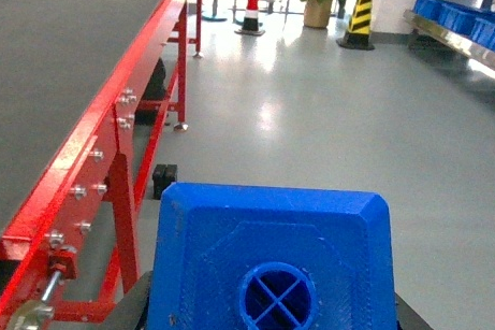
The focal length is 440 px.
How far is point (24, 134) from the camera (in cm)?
62.3
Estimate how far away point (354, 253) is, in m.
0.07
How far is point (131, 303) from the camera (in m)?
0.08
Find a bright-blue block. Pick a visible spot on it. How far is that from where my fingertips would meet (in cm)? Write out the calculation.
Where the fingertips would meet: pixel (263, 278), depth ≈ 10.0 cm
Bright-blue block: pixel (272, 329), depth ≈ 7.5 cm
Forward = object depth - fingertip depth = 7.5 - 10.0 = -2.5 cm
Right of the fingertips ≈ -0.1 cm
Down from the fingertips ≈ 0.3 cm
Total distance = √(forward² + right² + down²) = √((-2.5)² + (-0.1)² + 0.3²) = 2.5 cm
